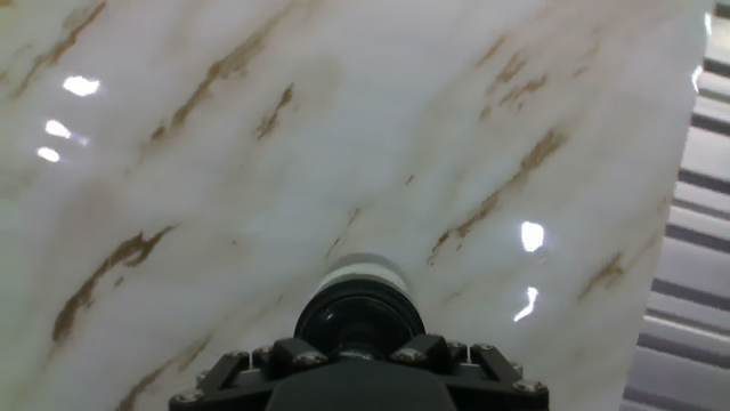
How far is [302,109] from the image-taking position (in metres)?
0.353

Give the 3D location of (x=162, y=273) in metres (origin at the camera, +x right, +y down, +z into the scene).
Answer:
(-0.140, 0.049, 0.352)

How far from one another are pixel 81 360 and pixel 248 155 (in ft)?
0.587

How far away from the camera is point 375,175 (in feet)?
1.169

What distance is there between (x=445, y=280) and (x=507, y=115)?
122 millimetres

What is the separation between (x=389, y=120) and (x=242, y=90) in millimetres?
102

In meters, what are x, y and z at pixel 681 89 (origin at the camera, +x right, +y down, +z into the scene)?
(0.219, -0.078, 0.363)

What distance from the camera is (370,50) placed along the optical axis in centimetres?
35.3

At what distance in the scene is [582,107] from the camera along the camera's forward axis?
361 millimetres

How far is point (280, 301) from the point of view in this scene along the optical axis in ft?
1.170

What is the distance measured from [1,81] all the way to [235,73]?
0.154 metres

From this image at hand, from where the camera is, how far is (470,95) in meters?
0.357

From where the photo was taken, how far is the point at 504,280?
0.363 metres

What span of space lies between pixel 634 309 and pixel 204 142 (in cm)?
32.3

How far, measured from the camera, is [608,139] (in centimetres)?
36.2

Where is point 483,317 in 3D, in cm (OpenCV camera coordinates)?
(8.1, 8.2, 36.3)

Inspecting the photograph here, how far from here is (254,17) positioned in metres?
0.349

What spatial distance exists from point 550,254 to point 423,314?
99 mm
